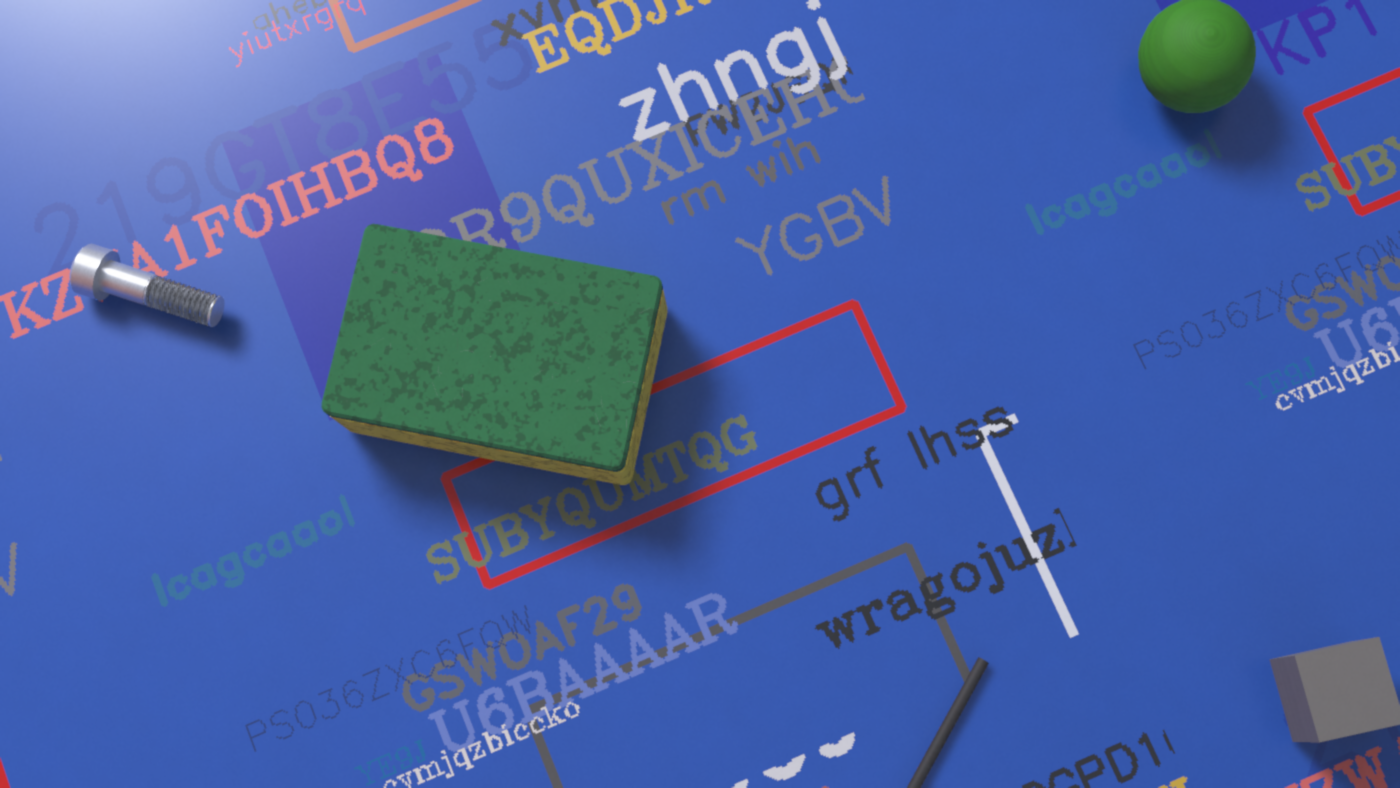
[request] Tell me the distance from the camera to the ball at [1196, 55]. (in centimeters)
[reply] ~57.9 cm
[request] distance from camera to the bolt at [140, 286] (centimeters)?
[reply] ~60.0 cm
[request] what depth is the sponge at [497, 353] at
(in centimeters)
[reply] ~56.8 cm
